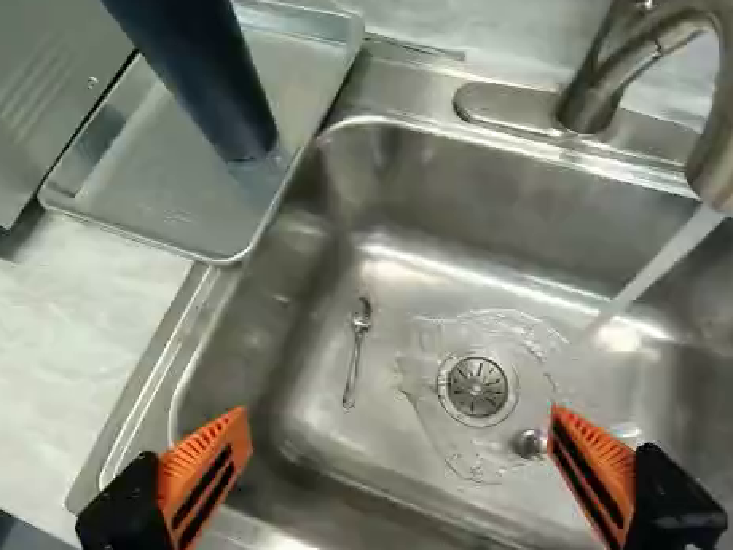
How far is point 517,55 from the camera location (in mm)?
449

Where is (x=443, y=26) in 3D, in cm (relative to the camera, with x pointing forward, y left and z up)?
(45.9, -8.8, 27.3)

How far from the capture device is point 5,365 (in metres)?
0.366

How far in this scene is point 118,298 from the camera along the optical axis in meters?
0.381

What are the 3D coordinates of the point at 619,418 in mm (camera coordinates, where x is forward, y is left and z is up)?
(460, -335, -189)

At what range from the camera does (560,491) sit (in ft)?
1.430

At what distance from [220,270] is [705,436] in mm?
555

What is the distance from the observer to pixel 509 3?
417 mm

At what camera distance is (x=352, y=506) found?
384 mm

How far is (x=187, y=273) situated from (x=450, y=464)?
0.388 meters

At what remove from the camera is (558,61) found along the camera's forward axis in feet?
1.429

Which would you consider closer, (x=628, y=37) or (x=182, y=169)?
(x=628, y=37)

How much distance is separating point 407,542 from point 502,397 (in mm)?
244

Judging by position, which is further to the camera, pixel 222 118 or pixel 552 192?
pixel 552 192

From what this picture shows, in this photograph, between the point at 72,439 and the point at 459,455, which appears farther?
the point at 459,455

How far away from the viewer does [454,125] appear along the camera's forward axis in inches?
16.80

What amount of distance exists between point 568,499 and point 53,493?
539mm

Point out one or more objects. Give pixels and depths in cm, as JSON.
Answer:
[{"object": "sink", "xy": [429, 185], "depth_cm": 48.7}, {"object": "drain", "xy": [478, 388], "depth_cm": 51.3}, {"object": "spoon", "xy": [356, 348], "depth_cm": 55.0}, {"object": "dark cup", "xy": [198, 50], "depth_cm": 32.1}, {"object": "metal tray", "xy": [110, 185], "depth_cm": 41.8}]
